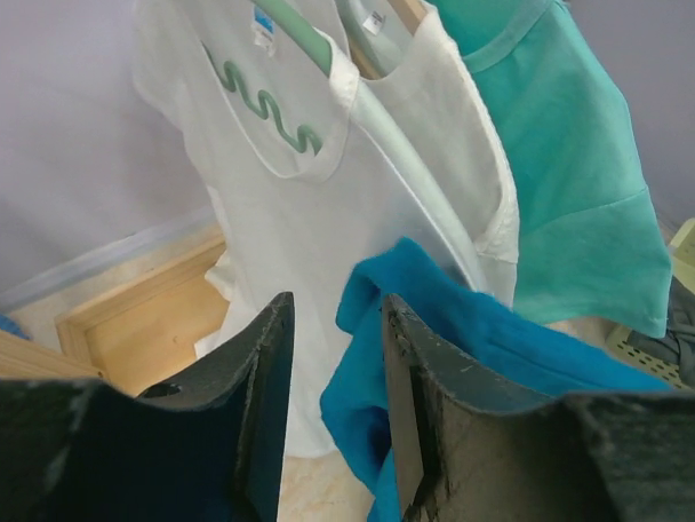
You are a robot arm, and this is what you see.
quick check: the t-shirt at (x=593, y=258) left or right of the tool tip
From what I can see, right.
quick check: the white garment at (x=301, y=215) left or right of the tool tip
From what I can see, left.
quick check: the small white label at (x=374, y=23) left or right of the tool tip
From what I can see, right.
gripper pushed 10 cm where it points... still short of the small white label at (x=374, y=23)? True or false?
True.
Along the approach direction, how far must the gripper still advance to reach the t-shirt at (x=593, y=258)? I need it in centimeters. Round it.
About 12 cm.
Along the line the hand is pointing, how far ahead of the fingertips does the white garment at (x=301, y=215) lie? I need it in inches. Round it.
It's 8 in.
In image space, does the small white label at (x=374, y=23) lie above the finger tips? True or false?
True.
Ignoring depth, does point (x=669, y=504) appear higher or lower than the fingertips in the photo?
In the photo, point (x=669, y=504) appears lower than the fingertips.
